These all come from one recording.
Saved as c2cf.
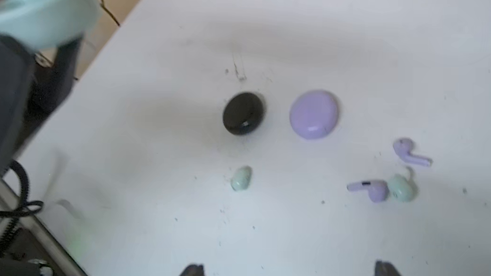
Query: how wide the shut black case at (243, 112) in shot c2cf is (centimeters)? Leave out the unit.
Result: 5.0
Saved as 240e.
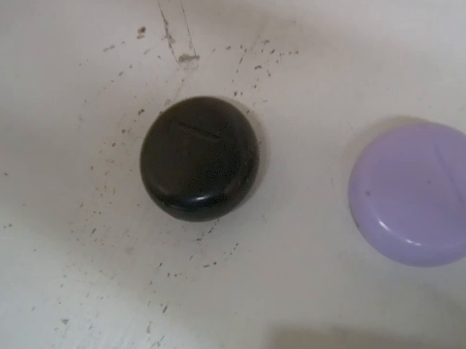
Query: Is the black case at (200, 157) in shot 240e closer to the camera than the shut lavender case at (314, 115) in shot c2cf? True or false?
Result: true
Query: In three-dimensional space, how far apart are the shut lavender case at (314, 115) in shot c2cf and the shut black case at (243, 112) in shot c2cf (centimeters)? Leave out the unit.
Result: 8.5
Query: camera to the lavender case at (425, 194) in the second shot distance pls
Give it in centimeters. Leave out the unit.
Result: 10.9
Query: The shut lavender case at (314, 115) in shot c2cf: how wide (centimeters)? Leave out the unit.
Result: 5.0
